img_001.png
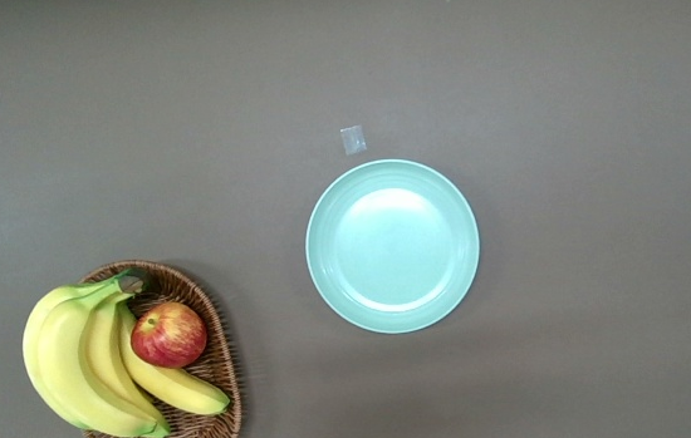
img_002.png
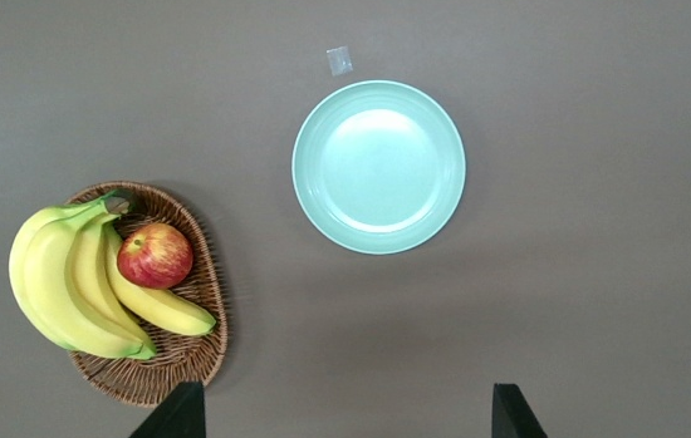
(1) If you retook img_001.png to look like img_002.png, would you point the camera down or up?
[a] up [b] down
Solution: [b]
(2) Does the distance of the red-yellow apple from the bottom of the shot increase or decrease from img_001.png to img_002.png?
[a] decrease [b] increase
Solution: [b]
